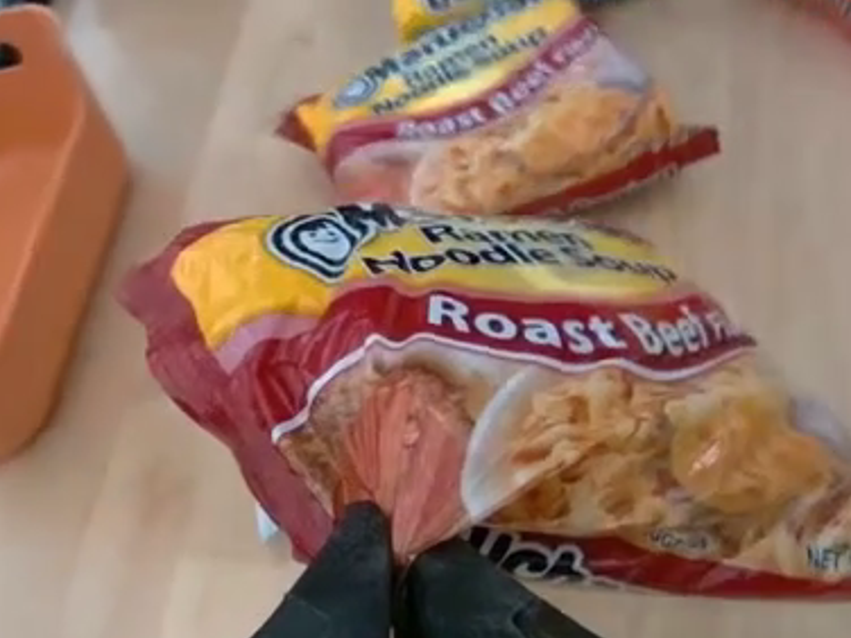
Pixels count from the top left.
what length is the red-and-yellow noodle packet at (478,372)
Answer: approximately 12.9 cm
